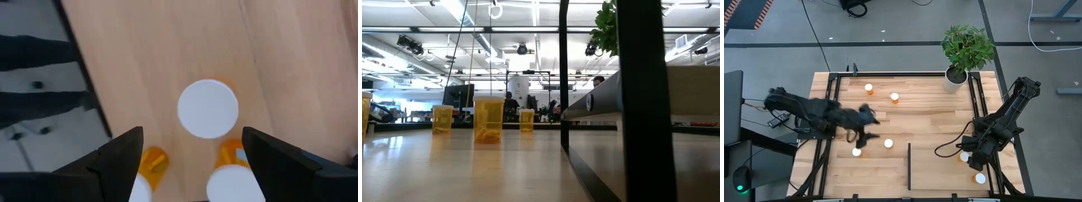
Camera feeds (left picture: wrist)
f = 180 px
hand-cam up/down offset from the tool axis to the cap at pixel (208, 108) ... 0.4 centimeters up
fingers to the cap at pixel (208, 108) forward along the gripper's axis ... 2.8 centimeters
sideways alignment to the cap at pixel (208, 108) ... 1.2 centimeters right
